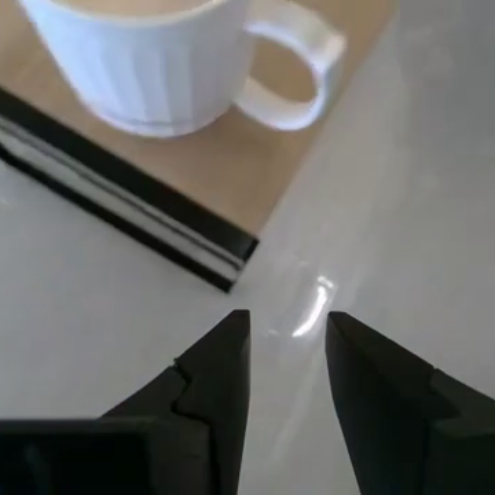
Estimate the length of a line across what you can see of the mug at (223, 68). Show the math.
True size ≈ 10.4 cm
Edge pixels: (61, 68), (341, 68)
Apparent size = 341 - 61 = 280 px
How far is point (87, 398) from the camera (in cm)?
33.5
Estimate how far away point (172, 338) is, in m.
0.347
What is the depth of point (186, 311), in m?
0.351
